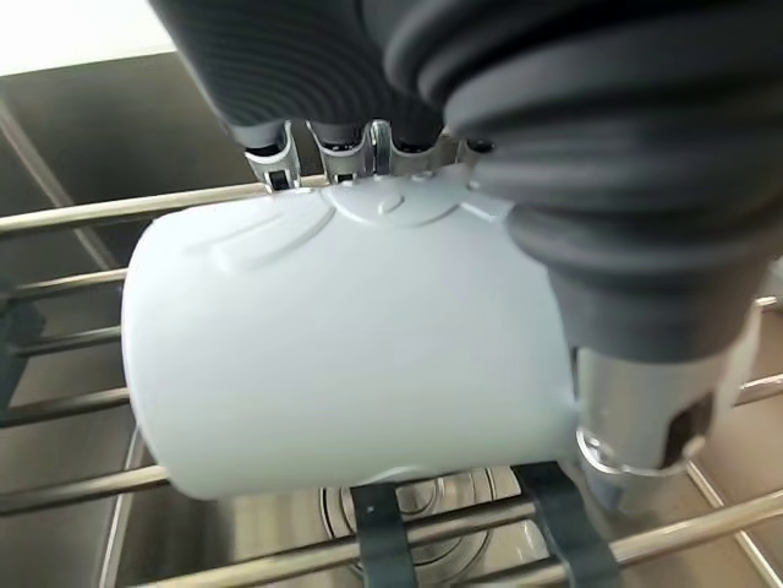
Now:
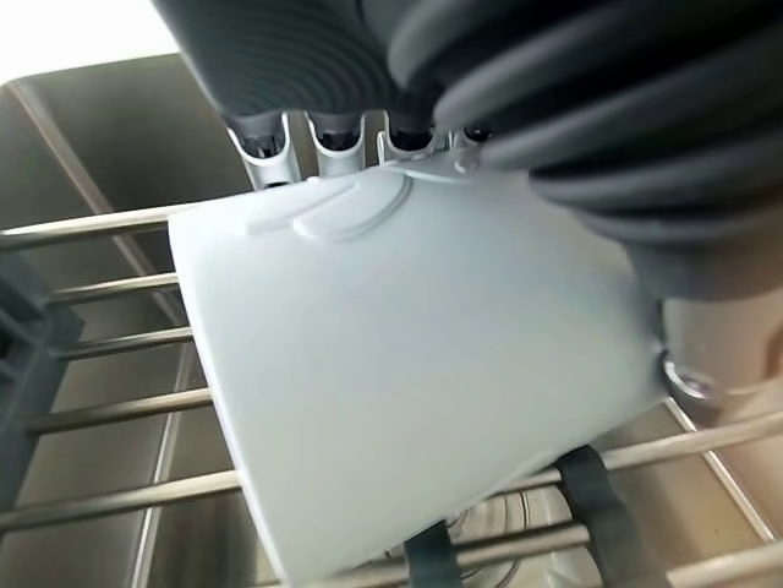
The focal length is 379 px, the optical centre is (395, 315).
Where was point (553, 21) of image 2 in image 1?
on the gripper
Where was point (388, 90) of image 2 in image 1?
on the gripper
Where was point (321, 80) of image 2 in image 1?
on the gripper
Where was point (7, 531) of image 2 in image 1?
out of view
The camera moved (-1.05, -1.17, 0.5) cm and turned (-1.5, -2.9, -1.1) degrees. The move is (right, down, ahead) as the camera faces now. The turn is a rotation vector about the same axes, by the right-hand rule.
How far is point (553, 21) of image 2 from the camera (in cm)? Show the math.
Same point in image 1: it moves with the camera, so can't triangulate
Depth ≈ 4.7 cm
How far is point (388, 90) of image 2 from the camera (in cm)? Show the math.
Same point in image 1: it moves with the camera, so can't triangulate
Depth ≈ 7.2 cm
